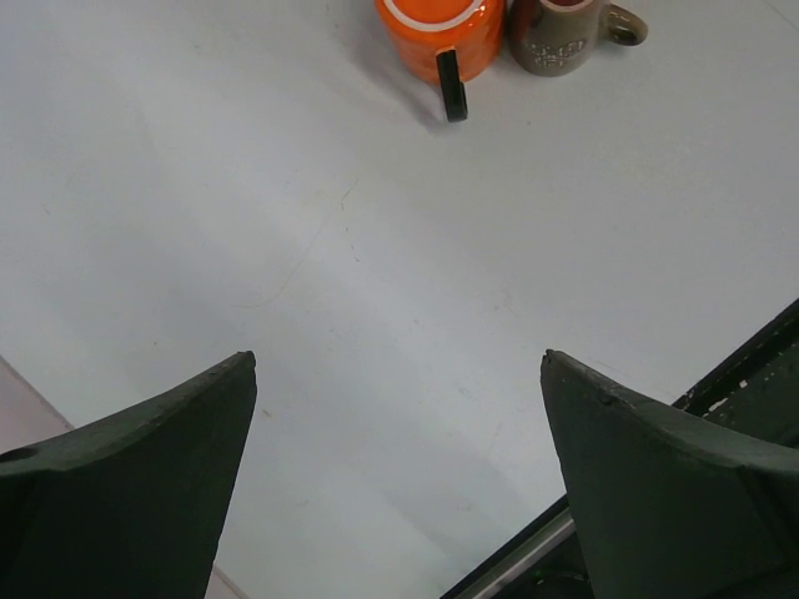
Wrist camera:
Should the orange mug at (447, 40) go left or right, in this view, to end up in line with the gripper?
left
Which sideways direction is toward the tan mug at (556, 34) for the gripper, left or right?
right
